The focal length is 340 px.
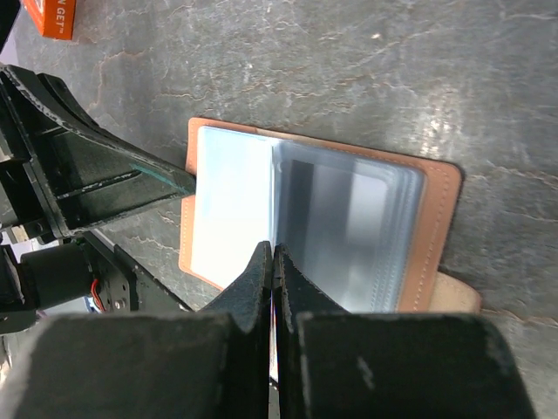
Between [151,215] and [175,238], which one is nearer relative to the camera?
[175,238]

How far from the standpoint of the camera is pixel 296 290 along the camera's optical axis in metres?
0.09

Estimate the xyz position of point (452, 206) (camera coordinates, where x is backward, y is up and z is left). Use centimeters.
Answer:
(-12.4, 0.2, -6.4)

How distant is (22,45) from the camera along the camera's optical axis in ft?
1.42

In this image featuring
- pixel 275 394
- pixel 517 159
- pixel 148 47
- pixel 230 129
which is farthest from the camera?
pixel 148 47

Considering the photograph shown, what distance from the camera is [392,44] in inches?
5.02

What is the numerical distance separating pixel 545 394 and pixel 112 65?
335 millimetres

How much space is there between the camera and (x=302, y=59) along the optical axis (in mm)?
155

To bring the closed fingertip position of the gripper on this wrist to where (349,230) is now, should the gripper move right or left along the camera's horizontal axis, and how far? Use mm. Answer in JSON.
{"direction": "right", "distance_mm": 33}

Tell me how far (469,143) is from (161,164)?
16.9cm

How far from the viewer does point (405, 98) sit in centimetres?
12.8

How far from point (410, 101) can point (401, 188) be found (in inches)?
1.29

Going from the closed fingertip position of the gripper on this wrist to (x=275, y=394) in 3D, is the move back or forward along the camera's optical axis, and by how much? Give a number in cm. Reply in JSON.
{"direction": "back", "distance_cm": 7.7}

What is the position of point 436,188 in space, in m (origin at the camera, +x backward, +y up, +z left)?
(-0.126, 0.008, -0.059)

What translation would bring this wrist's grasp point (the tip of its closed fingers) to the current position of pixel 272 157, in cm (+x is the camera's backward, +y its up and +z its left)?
(-2.2, 4.4, 0.0)

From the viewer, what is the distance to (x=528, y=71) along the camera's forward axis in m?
0.10

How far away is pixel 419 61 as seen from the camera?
0.401ft

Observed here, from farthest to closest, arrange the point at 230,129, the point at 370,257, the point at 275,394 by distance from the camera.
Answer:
1. the point at 230,129
2. the point at 370,257
3. the point at 275,394

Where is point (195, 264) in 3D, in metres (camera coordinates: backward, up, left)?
(-0.236, -0.037, 0.057)

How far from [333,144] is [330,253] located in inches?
1.95

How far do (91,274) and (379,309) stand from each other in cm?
32.8

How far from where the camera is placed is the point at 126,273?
1.078 feet

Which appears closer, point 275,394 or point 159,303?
point 275,394

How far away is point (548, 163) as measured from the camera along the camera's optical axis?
103mm

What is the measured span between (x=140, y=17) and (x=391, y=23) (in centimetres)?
19.0

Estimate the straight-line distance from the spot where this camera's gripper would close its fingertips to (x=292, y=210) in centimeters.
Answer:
2.8

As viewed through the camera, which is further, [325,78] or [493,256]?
[325,78]
